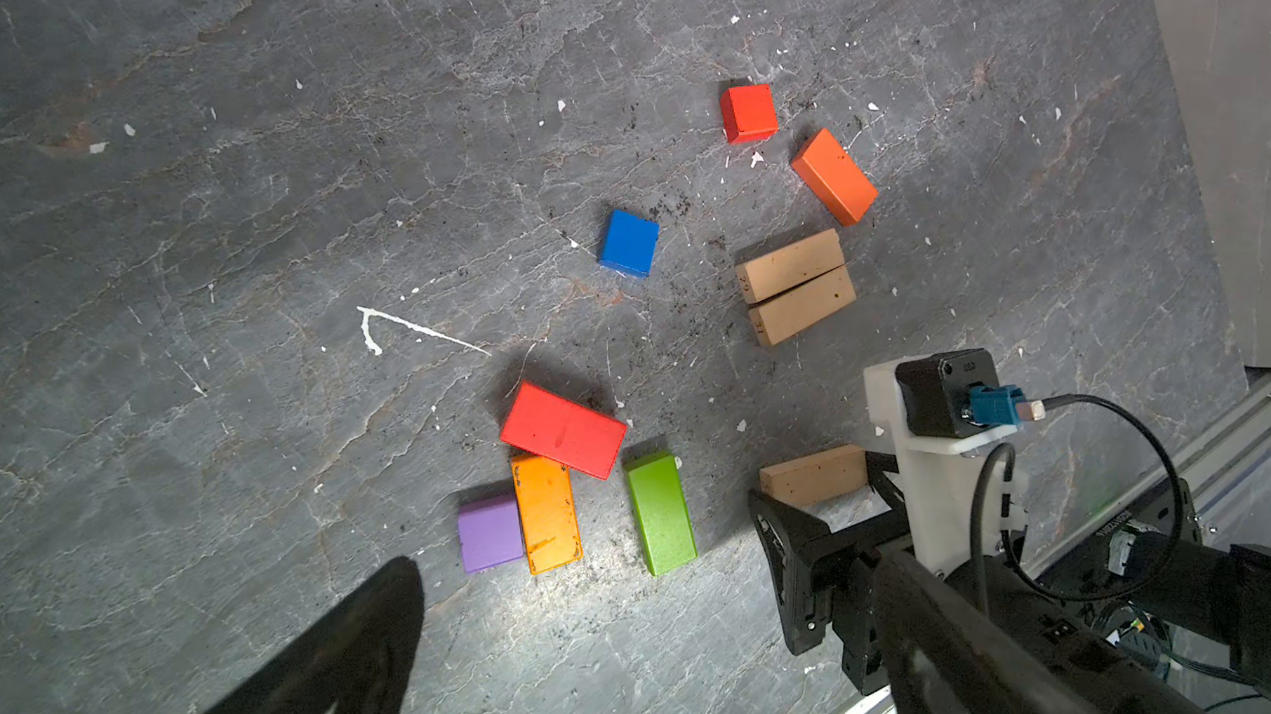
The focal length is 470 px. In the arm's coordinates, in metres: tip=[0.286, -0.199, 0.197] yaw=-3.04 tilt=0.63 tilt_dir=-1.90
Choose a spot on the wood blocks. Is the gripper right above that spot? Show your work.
Wood blocks: at (562, 429)
Where the gripper would land: (556, 451)
Gap right in the picture ≈ 0.003 m
Gap up in the picture ≈ 0.011 m
Picture right, in the arm's axes = (cos(yaw), sin(yaw)) = (cos(-3.04), sin(-3.04)) = (-0.995, -0.101)
Picture up, in the arm's axes = (-sin(yaw), cos(yaw)) = (0.101, -0.995)
Move = gap right × picture right + gap up × picture up = 0.003 × (-0.995, -0.101) + 0.011 × (0.101, -0.995) = (-0.002, -0.011) m
Target = tip + move = (0.286, -0.199) + (-0.002, -0.011) = (0.284, -0.210) m
Length of the move = √((-0.002)² + (-0.011)²) = 0.011 m
Lined up (within 0.02 m)? 0.011 < 0.02, so yes
